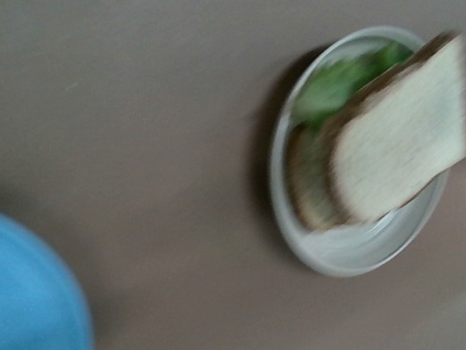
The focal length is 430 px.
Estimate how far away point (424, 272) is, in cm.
46.5
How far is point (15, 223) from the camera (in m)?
0.249
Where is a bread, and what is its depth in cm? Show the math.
Position in the image: (399, 133)
Edges: (293, 203), (465, 91)
Size in the image = sqrt((465 - 293)^2 + (203 - 91)^2) = 205 px
True size: about 15.9 cm
Distance = focal length * true size / size in the image = 430 * 15.9 / 205 = 33.4 cm
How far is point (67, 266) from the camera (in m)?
0.270
